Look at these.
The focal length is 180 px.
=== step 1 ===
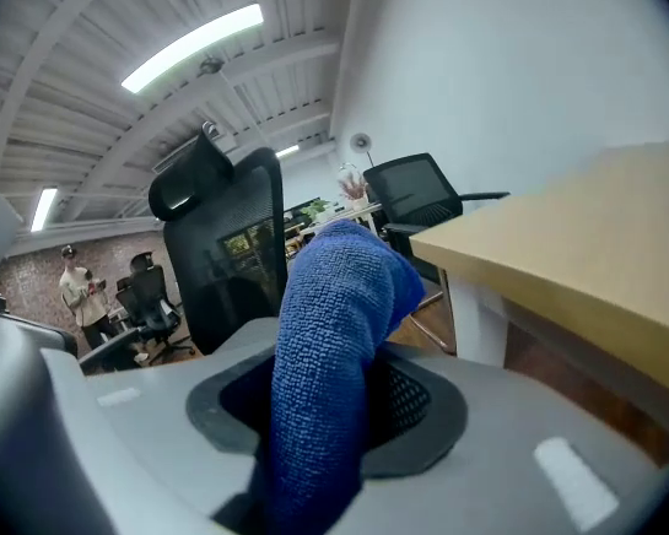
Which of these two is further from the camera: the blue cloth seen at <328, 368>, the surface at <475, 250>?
surface at <475, 250>
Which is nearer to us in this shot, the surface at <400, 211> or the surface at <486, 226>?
surface at <486, 226>
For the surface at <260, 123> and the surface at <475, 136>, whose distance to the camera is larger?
surface at <260, 123>
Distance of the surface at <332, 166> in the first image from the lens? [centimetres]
436.3
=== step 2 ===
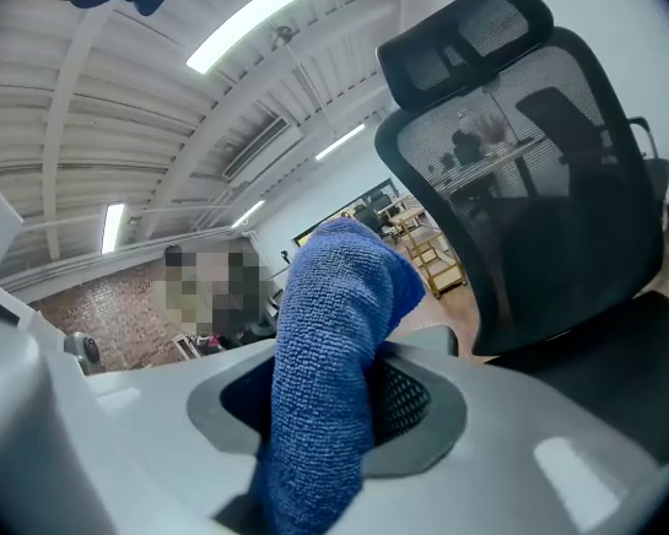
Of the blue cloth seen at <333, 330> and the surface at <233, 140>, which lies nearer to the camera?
blue cloth seen at <333, 330>
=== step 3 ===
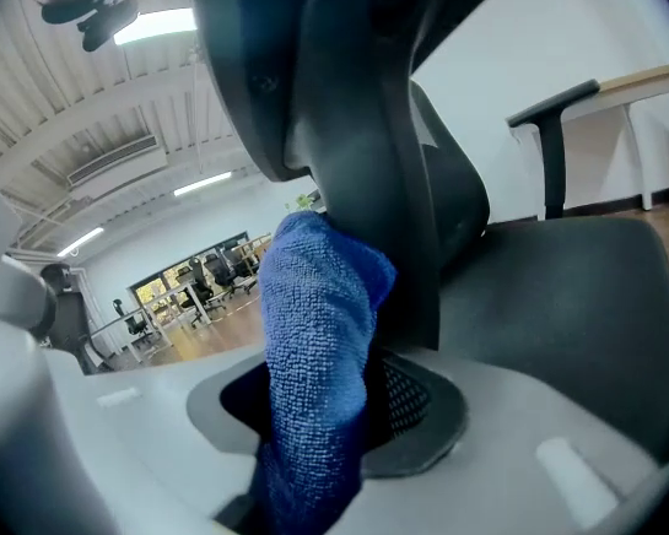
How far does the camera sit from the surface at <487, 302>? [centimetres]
23.8
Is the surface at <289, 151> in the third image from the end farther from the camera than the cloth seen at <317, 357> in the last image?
Yep
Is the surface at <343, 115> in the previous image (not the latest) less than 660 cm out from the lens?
Yep
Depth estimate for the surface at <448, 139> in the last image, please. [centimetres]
41.0
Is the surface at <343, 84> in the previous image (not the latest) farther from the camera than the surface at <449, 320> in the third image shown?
Yep
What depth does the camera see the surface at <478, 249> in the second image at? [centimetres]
27.0
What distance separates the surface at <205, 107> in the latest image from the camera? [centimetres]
176.0
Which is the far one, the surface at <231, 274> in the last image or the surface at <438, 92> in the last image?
surface at <231, 274> in the last image
